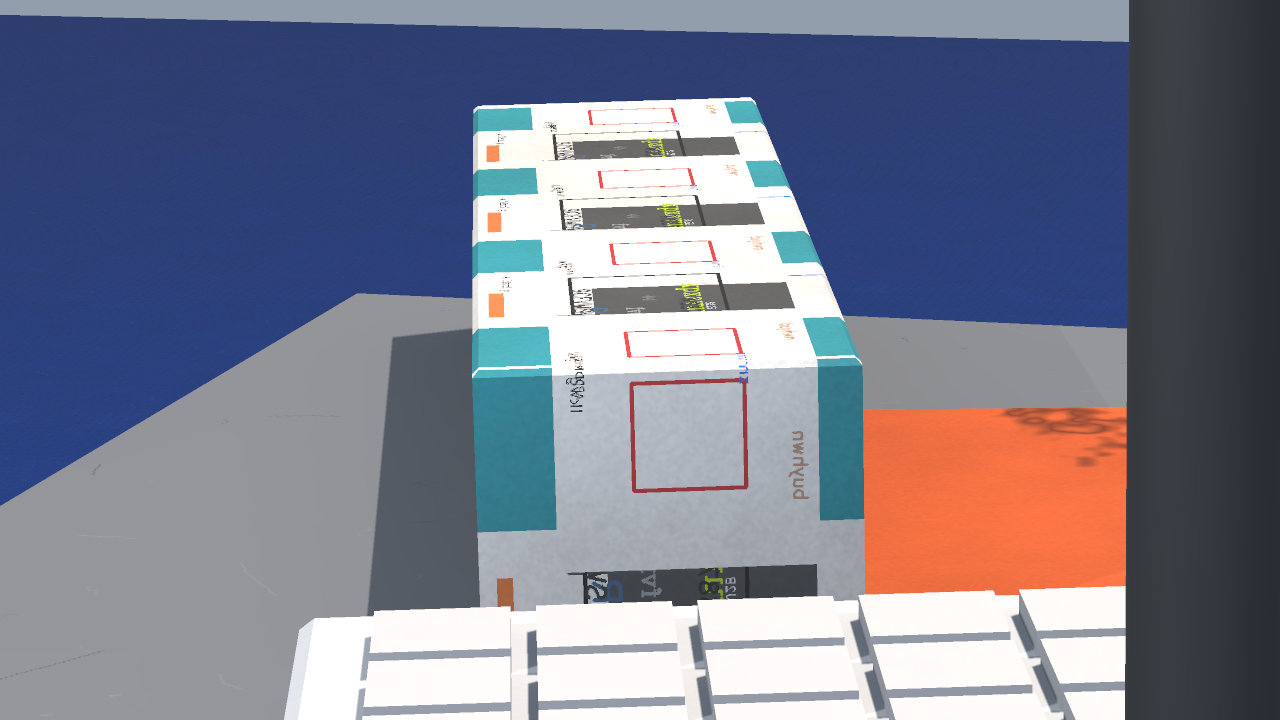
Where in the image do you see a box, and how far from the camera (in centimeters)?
(655, 364), 47.9 centimeters

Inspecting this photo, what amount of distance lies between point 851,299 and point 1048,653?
308.4 centimetres

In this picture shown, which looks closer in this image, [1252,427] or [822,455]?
[1252,427]

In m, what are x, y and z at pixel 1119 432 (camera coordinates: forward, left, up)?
(0.590, -0.073, -0.011)

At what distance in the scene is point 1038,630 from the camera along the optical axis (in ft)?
1.452

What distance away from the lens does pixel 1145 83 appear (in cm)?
27.2

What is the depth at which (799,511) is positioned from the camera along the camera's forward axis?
483mm

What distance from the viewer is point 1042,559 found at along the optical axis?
526 millimetres

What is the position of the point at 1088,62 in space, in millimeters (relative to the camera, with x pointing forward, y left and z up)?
(4746, -548, 364)

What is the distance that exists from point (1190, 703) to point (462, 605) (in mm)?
243

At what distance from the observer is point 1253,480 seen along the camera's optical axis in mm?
276

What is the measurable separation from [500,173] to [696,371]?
0.131 m

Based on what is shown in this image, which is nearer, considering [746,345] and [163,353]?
[746,345]

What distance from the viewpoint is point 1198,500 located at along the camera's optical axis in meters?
0.276

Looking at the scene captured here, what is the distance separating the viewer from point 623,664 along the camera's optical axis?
43.4 cm

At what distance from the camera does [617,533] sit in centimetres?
48.3

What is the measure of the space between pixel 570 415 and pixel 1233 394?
0.211 meters

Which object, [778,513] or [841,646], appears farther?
[778,513]
